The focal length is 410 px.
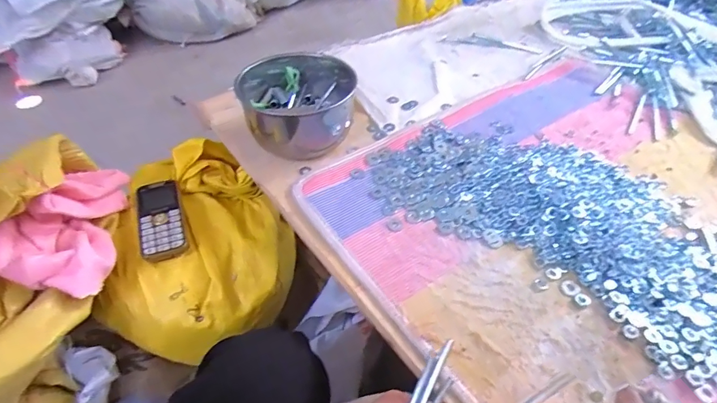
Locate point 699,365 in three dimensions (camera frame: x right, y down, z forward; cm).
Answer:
(31.5, 15.1, 37.6)

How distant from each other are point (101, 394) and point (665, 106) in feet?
3.125

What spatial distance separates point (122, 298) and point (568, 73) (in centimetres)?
82.4

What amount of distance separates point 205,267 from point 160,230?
7.7 centimetres

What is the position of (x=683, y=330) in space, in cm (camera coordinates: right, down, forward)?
(31.6, 12.5, 39.7)

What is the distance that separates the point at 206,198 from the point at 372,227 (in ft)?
0.871

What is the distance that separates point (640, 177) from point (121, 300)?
28.00 inches

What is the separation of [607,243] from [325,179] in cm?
34.0

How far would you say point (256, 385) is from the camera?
0.373 meters

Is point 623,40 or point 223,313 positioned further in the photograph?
point 623,40

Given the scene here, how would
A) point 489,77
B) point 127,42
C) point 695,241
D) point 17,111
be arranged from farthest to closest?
point 127,42, point 17,111, point 489,77, point 695,241

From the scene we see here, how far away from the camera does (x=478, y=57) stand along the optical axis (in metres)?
0.828

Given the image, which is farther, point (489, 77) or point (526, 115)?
point (489, 77)

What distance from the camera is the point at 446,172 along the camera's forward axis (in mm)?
556

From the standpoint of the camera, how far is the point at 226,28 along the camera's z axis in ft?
5.746

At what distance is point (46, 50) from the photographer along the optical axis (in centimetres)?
151.6

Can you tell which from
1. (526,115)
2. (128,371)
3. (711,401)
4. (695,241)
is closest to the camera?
(711,401)

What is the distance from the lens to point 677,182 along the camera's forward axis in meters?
0.570

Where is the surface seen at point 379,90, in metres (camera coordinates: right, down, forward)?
(0.035, -0.191, 0.699)

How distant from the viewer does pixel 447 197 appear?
0.519 meters

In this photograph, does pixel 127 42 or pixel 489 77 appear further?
pixel 127 42

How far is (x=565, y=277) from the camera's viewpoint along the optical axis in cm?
44.7

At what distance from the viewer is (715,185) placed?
569mm
